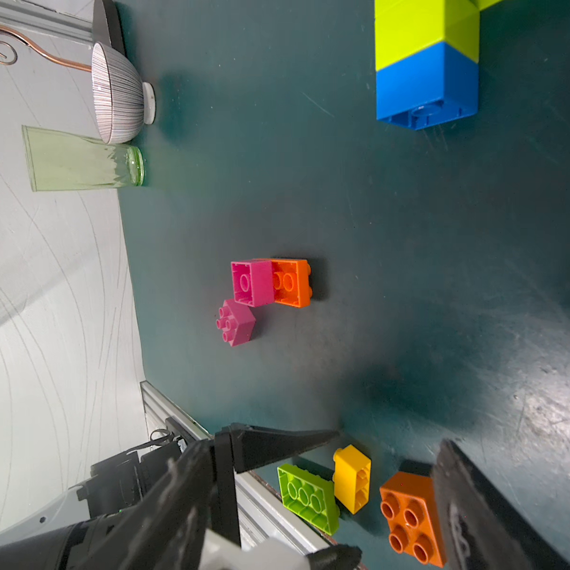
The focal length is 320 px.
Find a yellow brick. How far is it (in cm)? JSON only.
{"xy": [413, 24], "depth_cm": 12.8}
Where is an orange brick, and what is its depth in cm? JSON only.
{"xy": [407, 493], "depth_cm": 17.5}
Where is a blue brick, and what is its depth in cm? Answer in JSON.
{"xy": [429, 86], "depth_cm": 12.6}
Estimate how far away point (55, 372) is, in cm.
64.4
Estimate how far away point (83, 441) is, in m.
0.676
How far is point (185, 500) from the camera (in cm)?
8.8
